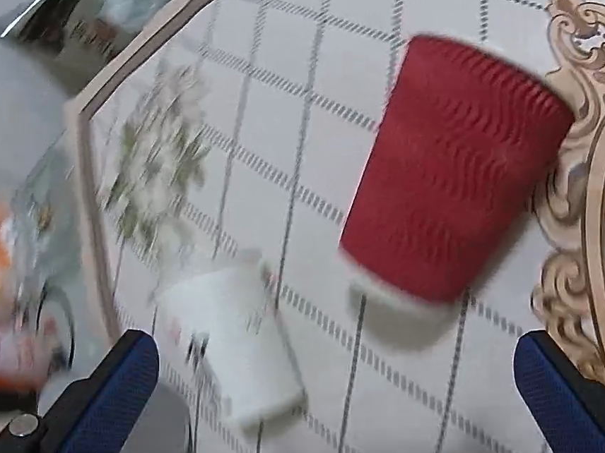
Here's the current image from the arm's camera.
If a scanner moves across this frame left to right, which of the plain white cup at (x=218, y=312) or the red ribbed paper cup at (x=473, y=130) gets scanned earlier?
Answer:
The plain white cup
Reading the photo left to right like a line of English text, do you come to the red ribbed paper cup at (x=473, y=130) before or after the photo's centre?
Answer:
After
